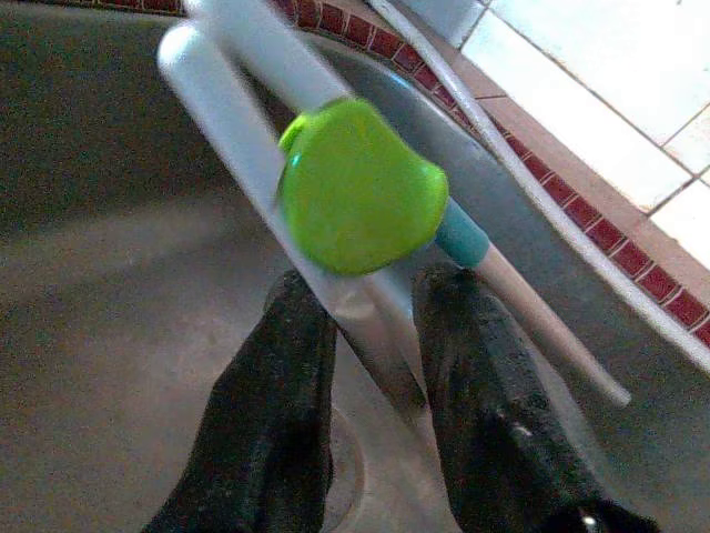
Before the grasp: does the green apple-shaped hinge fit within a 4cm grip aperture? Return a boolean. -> True
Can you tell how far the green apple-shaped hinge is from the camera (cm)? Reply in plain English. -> Roughly 6.7cm from the viewpoint.
